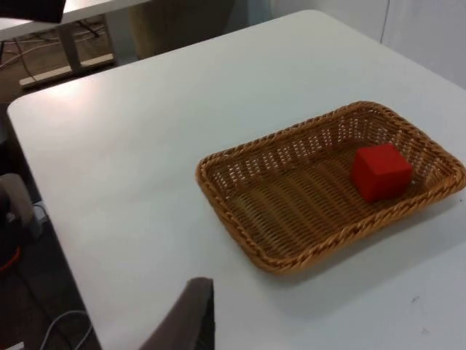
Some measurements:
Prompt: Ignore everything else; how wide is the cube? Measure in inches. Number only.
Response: 2.9

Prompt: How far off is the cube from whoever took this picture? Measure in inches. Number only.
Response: 20.8

